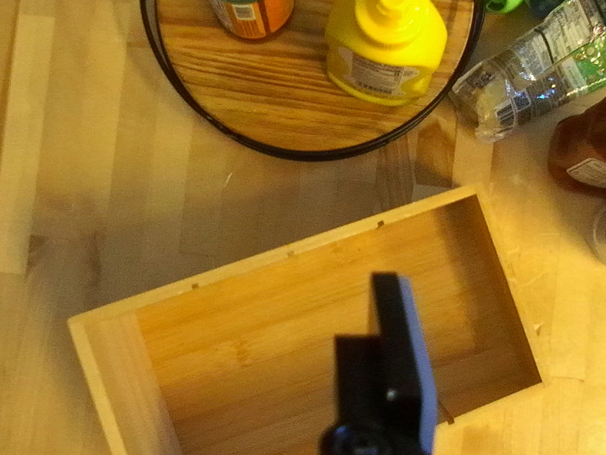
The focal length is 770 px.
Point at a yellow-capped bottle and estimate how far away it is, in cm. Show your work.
Pixel: (386, 31)
Endpoints: (329, 17), (442, 55)
Size in pixels = sqrt((442 - 329)^2 + (55 - 17)^2) = 119 px
Physical size: about 6.9 cm
Depth = focal length * physical size / size in pixels = 770 * 6.9 / 119 = 44.6 cm
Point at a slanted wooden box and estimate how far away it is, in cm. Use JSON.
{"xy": [210, 350], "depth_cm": 56.3}
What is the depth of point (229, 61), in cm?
55.3
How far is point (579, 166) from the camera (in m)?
0.507
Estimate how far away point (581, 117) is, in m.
0.503
